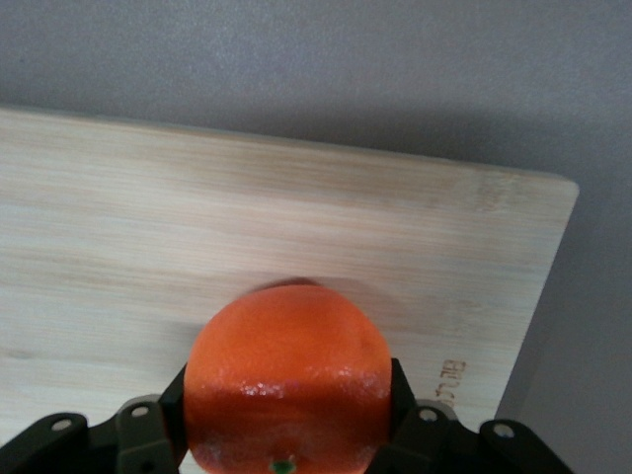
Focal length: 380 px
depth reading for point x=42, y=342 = 0.17 m
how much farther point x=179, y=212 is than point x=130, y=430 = 0.04 m
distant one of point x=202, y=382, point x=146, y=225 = Point x=146, y=225
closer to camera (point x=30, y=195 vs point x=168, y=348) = Point x=30, y=195
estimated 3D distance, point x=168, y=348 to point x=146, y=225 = 0.06 m
